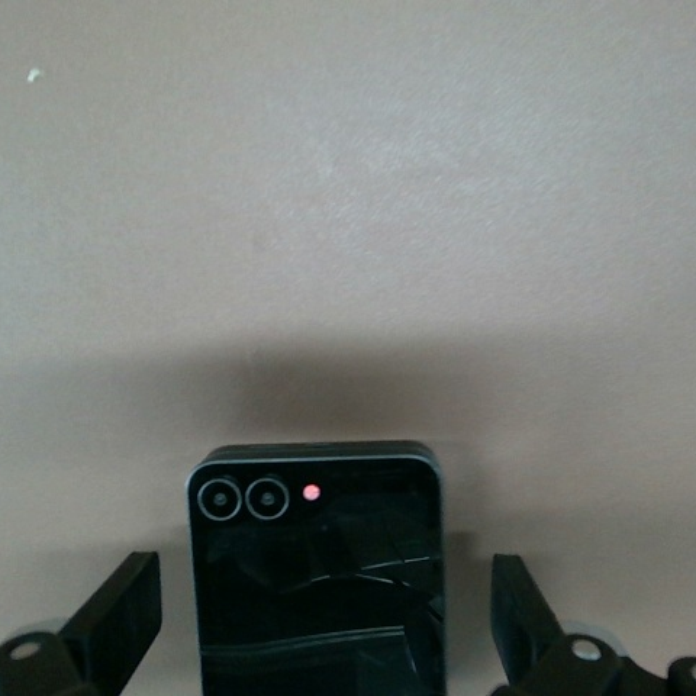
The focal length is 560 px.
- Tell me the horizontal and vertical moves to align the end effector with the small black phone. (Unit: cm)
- 0.2 centimeters left and 1.2 centimeters up
